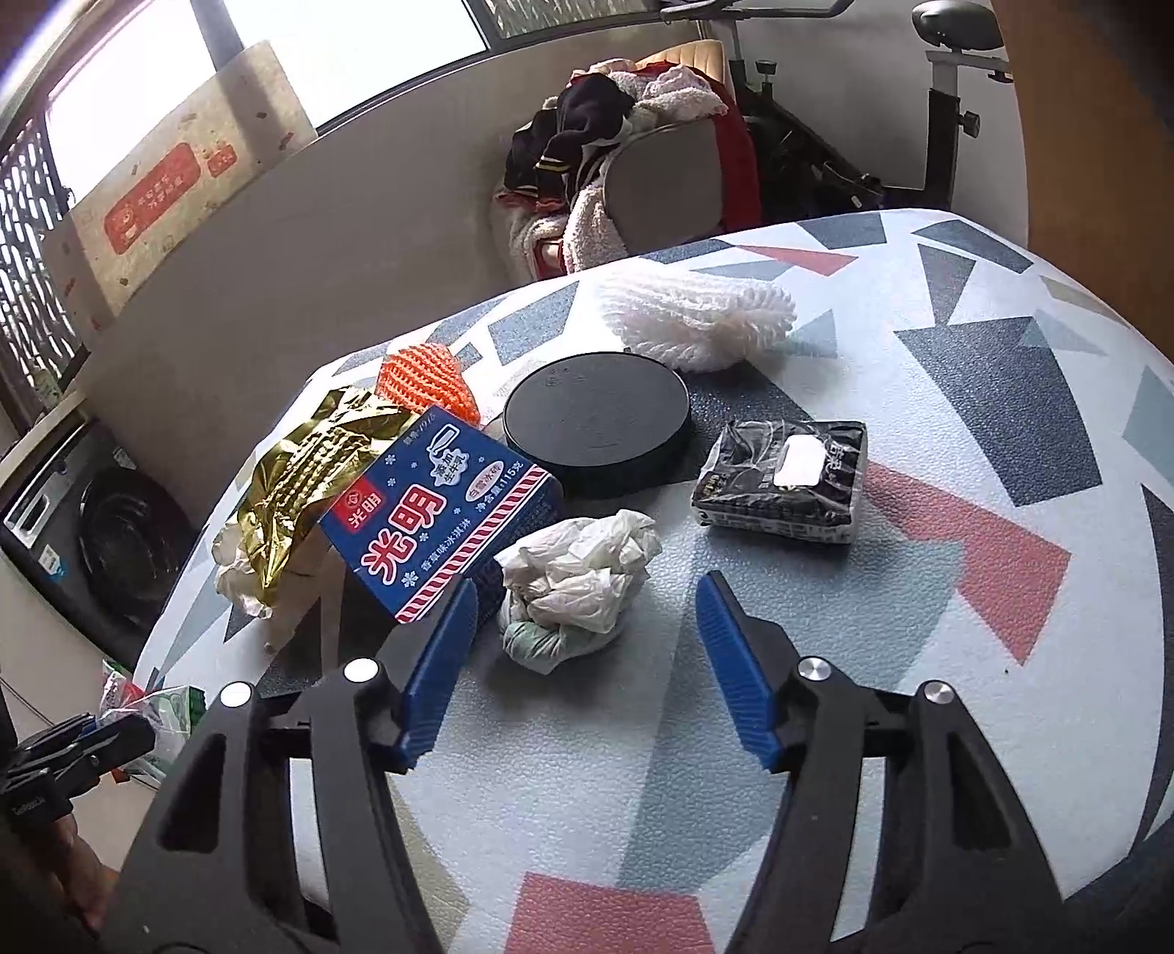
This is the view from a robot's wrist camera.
**If the image were flipped horizontally, which would be further left, the gold foil wrapper or the black disc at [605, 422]?**
the black disc

**Would the right arm have the shorter reach to the gold foil wrapper, if arms stood at the photo's left and right edges?**
no

